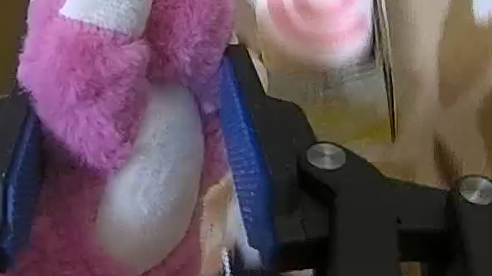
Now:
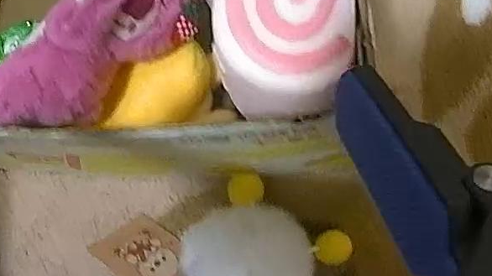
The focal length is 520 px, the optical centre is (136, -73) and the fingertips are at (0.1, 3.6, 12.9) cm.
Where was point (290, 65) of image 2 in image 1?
[319, 42]
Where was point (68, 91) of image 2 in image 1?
[125, 75]
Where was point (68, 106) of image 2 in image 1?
[124, 86]
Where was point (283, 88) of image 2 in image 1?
[314, 61]
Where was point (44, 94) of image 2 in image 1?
[103, 78]
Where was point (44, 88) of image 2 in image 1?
[103, 74]
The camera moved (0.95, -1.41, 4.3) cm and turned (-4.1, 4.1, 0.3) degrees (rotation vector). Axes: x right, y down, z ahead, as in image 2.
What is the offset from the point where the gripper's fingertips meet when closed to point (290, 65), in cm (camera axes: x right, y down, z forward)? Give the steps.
Match in image 1: (319, 42)
Lens distortion: significant, but it mostly cancels in the depth
With the camera's turn undone = (319, 42) rotated by (4.1, -4.1, -0.3) degrees = (277, 1)
Shift in y = 1 − 65 = -64 px
Pixels from centre = 1 − (-73) = 74 px
Depth = (focal length × move down − pixels from centre × move ahead) ÷ shift = (520 × (-1.41) − 74 × 4.3) ÷ (-64) = (-733.2 − 318.2) ÷ (-64) = -1051.4 ÷ (-64) = 16.4 cm
Right of the camera ≈ 5.1 cm
Down from the camera ≈ 4.6 cm
From the fingertips = (right, down, depth) − fingertips = (5.1, 4.6, 16.4) − (0.1, 3.6, 12.9) = (5.0, 1.0, 3.5) cm
Between the fingers? no
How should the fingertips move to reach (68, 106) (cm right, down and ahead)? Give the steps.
Match in image 1: (124, 86)
Lens distortion: small
With the camera's turn undone = (124, 86) rotated by (4.1, -4.1, -0.3) degrees = (88, 47)
Shift in y = 47 − 106 = -59 px
Pixels from centre = 47 − (-73) = 120 px
Depth = (focal length × move down − pixels from centre × move ahead) ÷ shift = (520 × (-1.41) − 120 × 4.3) ÷ (-59) = (-733.2 − 516) ÷ (-59) = -1249.2 ÷ (-59) = 21.2 cm
Right of the camera ≈ -2.9 cm
Down from the camera ≈ 7.7 cm
From the fingertips = (right, down, depth) − fingertips = (-2.9, 7.7, 21.2) − (0.1, 3.6, 12.9) = (-3.0, 4.1, 8.3) cm
Between the fingers? no
